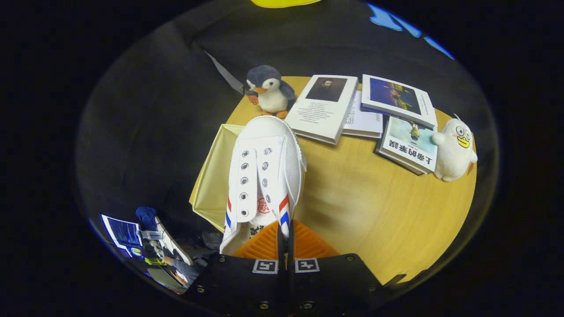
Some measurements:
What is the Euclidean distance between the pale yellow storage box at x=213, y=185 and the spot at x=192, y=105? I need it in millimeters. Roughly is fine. 688 mm
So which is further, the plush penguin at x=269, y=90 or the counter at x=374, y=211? the plush penguin
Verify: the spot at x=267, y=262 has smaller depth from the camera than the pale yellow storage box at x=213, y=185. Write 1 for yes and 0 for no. 1
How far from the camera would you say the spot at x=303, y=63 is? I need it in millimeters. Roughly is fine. 462 mm
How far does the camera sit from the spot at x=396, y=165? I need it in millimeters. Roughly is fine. 317 mm
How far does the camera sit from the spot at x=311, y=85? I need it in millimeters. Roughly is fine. 405 mm
